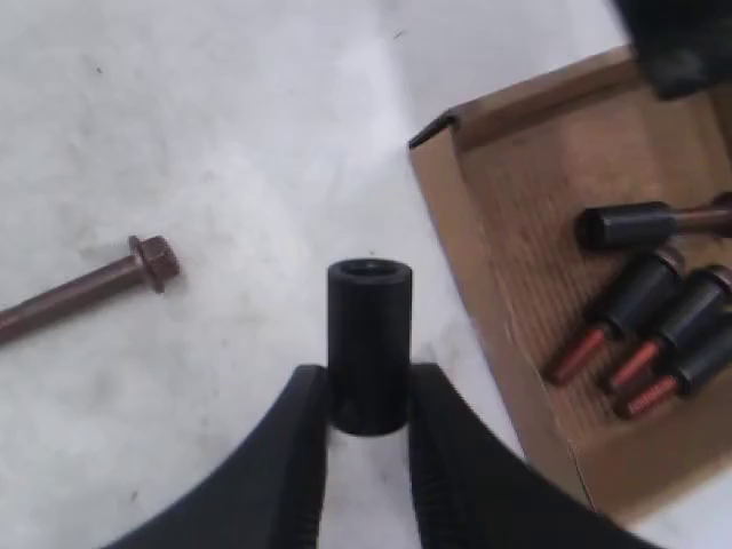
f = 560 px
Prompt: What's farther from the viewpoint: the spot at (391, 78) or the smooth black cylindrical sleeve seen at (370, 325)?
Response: the spot at (391, 78)

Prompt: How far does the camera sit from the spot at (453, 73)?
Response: 22.3 centimetres

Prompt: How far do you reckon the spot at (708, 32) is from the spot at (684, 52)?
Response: 0.6 centimetres

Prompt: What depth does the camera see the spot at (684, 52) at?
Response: 12.1 centimetres

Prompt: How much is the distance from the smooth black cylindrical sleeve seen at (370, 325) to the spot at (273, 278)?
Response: 9.7 centimetres

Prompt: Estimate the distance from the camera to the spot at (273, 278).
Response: 20.0 centimetres

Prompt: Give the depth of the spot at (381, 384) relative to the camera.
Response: 11.3 centimetres

